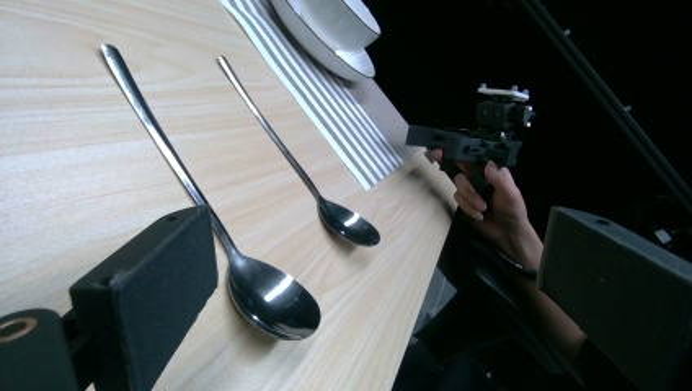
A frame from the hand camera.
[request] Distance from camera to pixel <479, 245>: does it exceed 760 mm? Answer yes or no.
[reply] no
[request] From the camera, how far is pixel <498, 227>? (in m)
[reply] 0.457 m
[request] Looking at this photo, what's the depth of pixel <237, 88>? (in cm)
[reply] 26.7 cm
